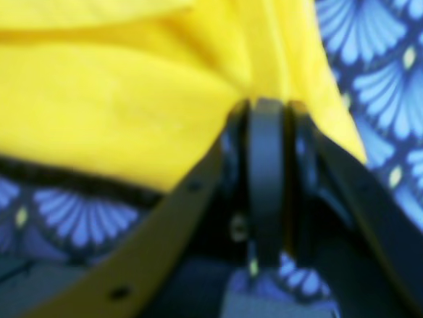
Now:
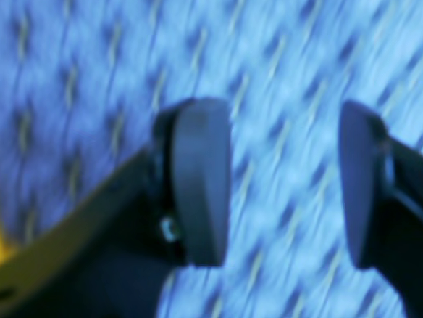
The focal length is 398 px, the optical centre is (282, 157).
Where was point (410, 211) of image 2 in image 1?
on the gripper
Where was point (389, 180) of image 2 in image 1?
on the gripper
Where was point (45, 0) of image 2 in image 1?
out of view
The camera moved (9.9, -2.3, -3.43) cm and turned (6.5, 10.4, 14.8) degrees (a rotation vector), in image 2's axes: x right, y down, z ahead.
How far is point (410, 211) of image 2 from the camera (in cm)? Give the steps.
In image 1: it moves with the camera, so can't triangulate
Estimated depth ≈ 7.7 cm
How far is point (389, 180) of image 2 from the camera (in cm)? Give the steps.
In image 1: it moves with the camera, so can't triangulate
Estimated depth ≈ 8.4 cm
